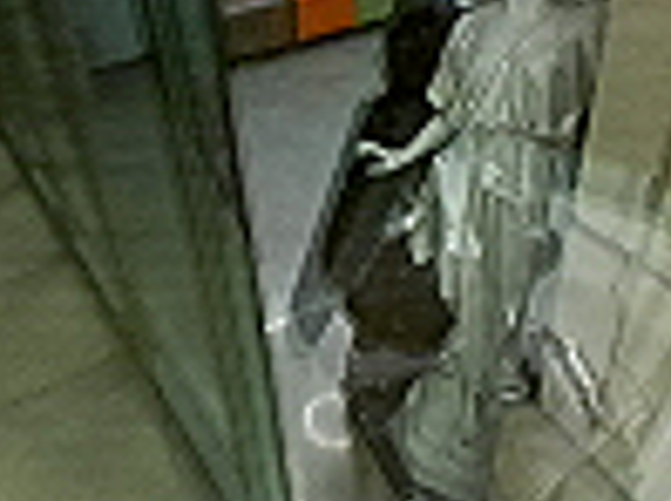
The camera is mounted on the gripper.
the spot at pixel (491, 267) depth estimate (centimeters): 102
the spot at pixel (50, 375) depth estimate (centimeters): 221
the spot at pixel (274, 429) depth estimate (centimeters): 104
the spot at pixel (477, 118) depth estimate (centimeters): 101
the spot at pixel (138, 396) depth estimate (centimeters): 209
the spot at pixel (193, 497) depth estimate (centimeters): 178
